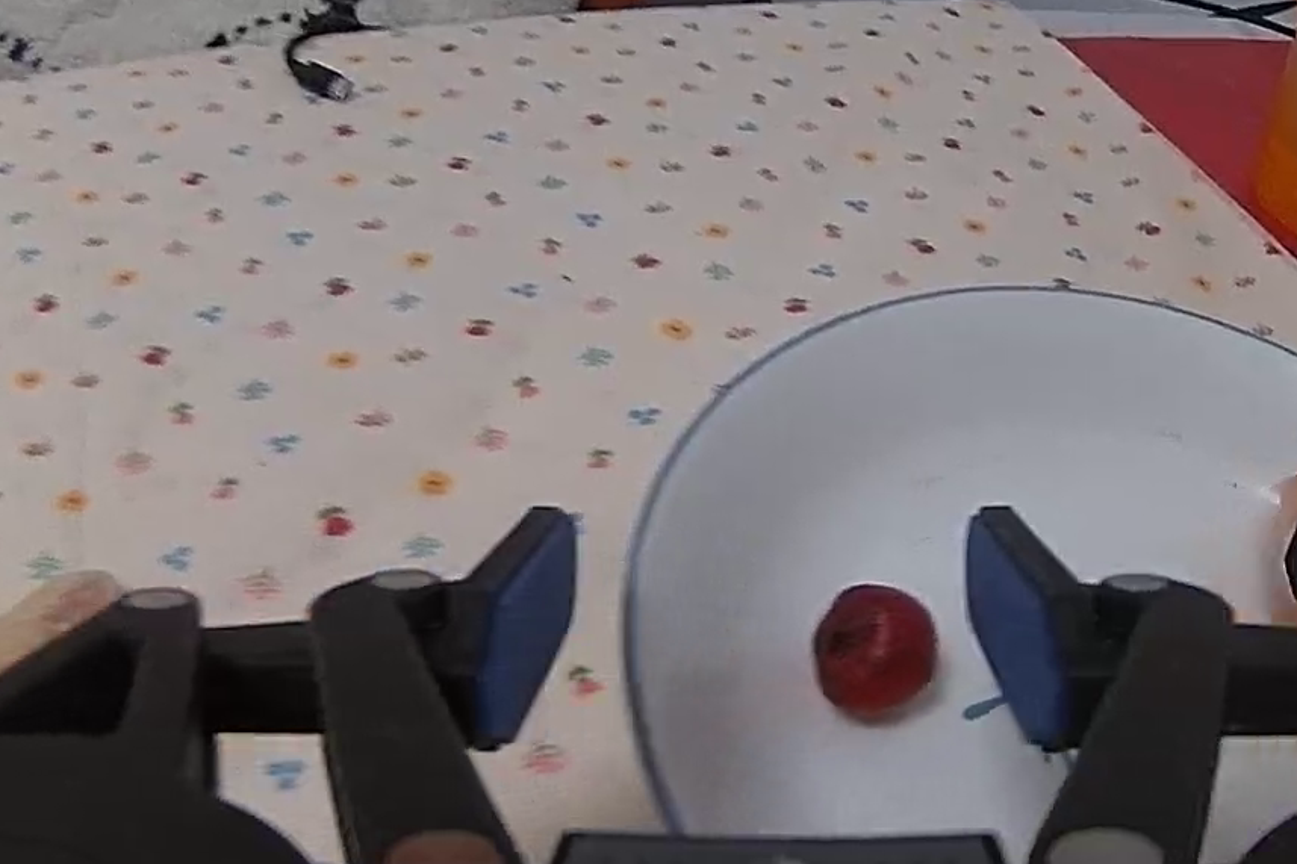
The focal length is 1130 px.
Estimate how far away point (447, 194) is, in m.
0.337
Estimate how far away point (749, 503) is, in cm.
21.8
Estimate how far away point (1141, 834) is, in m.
0.063
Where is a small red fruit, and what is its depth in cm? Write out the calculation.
Location: (875, 643)
Edge pixels: (813, 652), (936, 652)
Size in pixels = 936 - 813 = 123 px
Actual size ≈ 2.3 cm
Distance = focal length * actual size / size in pixels = 1130 * 2.3 / 123 = 21.1 cm
